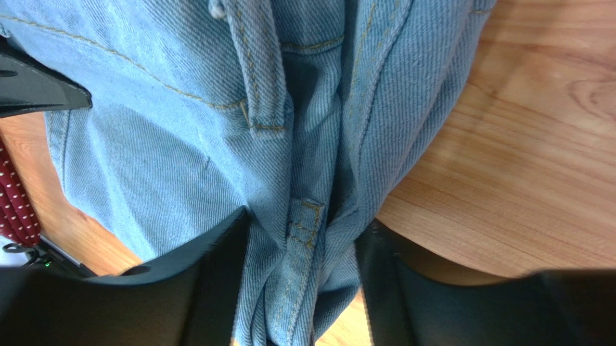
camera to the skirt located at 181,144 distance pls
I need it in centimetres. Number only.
15.8

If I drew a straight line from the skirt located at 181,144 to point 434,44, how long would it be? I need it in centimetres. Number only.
12.5

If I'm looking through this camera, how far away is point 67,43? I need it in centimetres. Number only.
15.6

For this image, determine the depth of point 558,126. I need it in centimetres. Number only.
9.7

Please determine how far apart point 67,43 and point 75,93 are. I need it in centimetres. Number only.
3.5

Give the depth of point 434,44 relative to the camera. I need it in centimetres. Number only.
8.2

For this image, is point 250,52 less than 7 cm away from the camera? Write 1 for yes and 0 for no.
0

